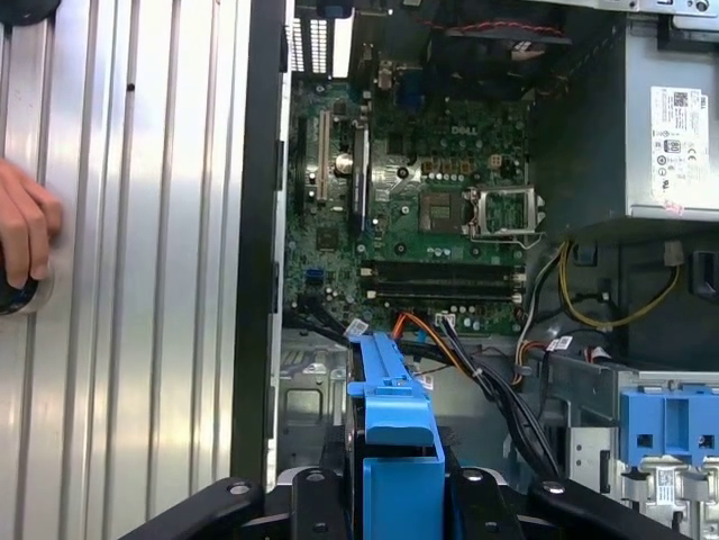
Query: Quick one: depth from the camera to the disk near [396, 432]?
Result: 0.114 m
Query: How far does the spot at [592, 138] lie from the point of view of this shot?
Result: 0.347 m
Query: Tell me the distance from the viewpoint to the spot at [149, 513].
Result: 0.422 m
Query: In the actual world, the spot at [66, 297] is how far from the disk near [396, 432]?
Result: 0.428 m
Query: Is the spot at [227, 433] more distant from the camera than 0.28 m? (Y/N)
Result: Y
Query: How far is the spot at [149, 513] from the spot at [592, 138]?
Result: 0.515 m
